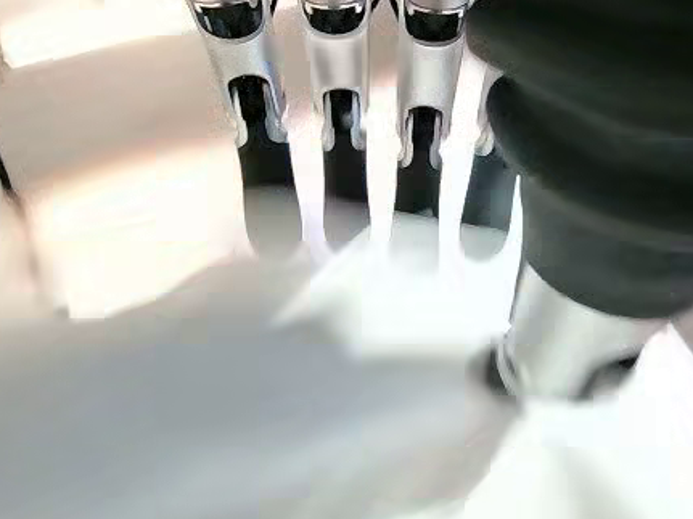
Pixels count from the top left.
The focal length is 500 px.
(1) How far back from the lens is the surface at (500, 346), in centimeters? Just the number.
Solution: 11.7
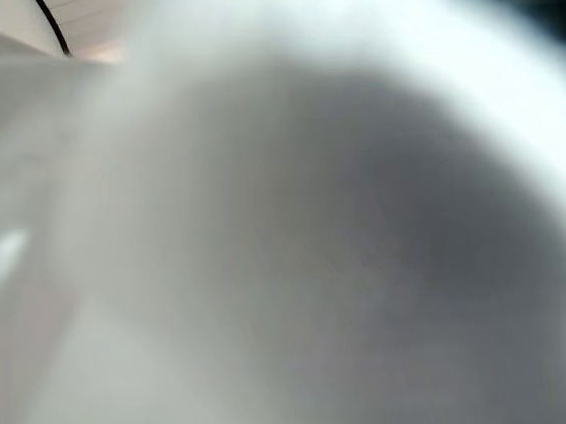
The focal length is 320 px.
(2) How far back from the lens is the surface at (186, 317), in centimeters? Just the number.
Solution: 11.5
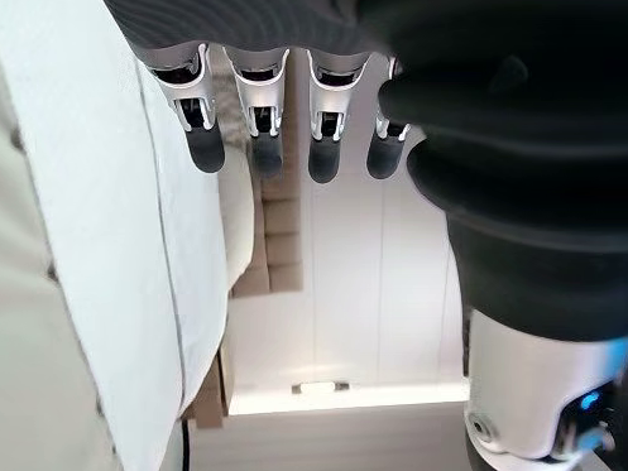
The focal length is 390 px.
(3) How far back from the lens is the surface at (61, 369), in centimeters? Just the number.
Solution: 47.0
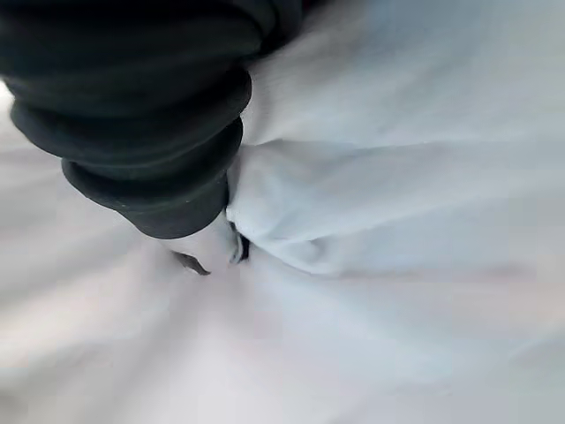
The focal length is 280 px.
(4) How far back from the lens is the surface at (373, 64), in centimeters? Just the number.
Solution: 6.6
